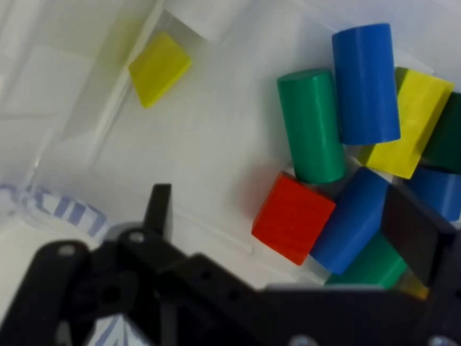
> Is the orange-red block at pixel (296, 210) narrower than 7 centimetres or not? Format: JSON
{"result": true}
> In the wrist camera image, does the container at pixel (59, 133) need to be moved right or left to be at the green cylinder at pixel (305, 87)? Format: JSON
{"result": "right"}
> On the image's horizontal axis, does the container at pixel (59, 133) fall left or right of the orange-red block at pixel (296, 210)? Format: JSON
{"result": "left"}
> which direction does the blue cylinder at pixel (362, 44) have to move sideways to be centered in the pic? Format: JSON
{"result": "left"}
> Is the blue cylinder at pixel (362, 44) down or up from the orange-red block at pixel (296, 210) as it appears in the image? Format: JSON
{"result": "up"}
> If someone slid the container at pixel (59, 133) over to the orange-red block at pixel (296, 210), would it travel up or down in the frame? Format: JSON
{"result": "down"}
> As the frame is displayed, does the orange-red block at pixel (296, 210) sit down or up from the green cylinder at pixel (305, 87)? Format: JSON
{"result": "down"}
